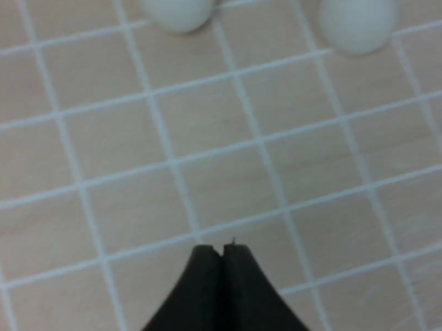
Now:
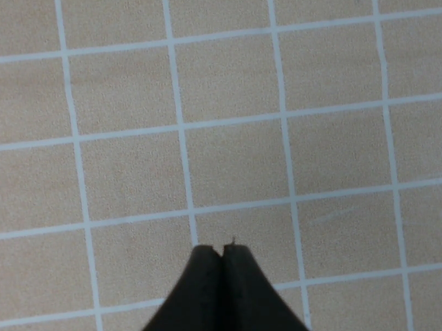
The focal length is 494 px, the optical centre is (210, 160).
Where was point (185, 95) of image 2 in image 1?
[104, 224]
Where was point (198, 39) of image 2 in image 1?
[108, 172]
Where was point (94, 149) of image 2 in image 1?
[22, 291]
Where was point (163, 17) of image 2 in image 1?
[74, 158]
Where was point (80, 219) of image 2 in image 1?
out of view
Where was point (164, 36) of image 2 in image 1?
[77, 175]
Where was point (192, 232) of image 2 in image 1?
out of view
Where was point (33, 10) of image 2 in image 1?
out of view
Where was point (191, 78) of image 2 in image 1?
[107, 208]
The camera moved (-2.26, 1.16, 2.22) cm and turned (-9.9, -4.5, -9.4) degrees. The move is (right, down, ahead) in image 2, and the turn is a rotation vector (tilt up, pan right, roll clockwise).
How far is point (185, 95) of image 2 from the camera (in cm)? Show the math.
In image 1: (104, 224)
Lens distortion: small
Without the rotation = (104, 224) rotated by (9.9, 4.5, 9.4) degrees = (142, 124)
Disparity in x = 142 - 185 = -43 px
Pixels from centre = 142 - 210 = -68 px
Depth = (focal length * move right - pixels from centre * move ahead) / disparity = (494 * (-2.26) - (-68) * 2.22) / (-43) = (-1116.44 - (-150.96)) / (-43) = -965.48 / (-43) = 22.5 cm
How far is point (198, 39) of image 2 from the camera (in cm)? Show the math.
In image 1: (108, 172)
Lens distortion: small
Without the rotation = (108, 172) rotated by (9.9, 4.5, 9.4) degrees = (153, 73)
Disparity in x = 153 - 198 = -45 px
Pixels from centre = 153 - 210 = -57 px
Depth = (focal length * move right - pixels from centre * move ahead) / disparity = (494 * (-2.26) - (-57) * 2.22) / (-45) = (-1116.44 - (-126.54)) / (-45) = -989.9 / (-45) = 22.0 cm
